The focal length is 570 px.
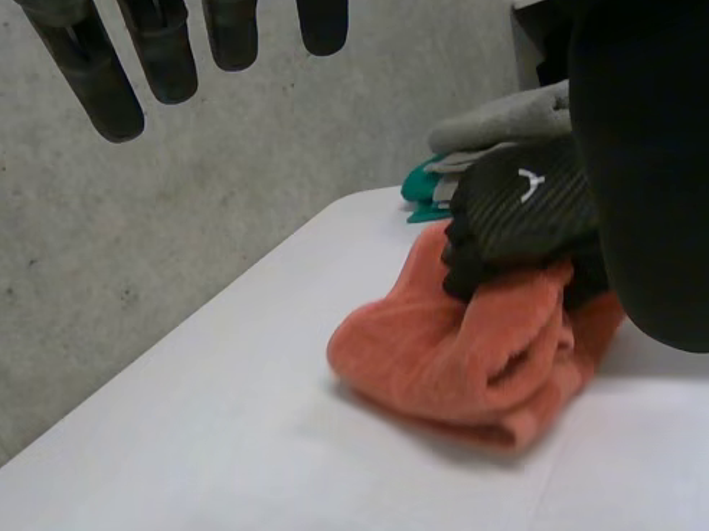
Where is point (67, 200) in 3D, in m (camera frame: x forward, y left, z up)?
(0.653, 0.337, 0.076)

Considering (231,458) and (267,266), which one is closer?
(231,458)

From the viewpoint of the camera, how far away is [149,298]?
73.1cm

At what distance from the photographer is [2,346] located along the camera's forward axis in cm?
59.5

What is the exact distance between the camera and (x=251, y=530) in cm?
36.9

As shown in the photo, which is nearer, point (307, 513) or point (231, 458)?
point (307, 513)

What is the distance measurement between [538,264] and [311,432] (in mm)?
216

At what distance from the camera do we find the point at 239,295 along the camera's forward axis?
76.5 cm

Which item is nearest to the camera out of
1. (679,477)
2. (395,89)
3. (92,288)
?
(679,477)

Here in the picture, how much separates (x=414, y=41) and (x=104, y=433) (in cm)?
100.7

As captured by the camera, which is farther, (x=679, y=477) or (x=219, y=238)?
(x=219, y=238)

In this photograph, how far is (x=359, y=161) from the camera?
1.073 metres

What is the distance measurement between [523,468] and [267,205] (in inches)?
25.31

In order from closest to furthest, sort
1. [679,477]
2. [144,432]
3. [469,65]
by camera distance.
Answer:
[679,477], [144,432], [469,65]

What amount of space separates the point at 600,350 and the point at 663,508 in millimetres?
118

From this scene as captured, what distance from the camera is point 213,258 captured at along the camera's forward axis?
811 mm

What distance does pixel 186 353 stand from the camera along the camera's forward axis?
666 millimetres

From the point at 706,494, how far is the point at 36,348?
62.9 centimetres

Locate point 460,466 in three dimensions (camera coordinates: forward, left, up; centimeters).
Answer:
(35.4, -6.6, -12.6)

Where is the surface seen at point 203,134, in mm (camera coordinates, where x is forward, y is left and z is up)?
(804, 216, 188)

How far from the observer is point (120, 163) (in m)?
0.705

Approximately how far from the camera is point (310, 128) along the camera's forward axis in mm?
974
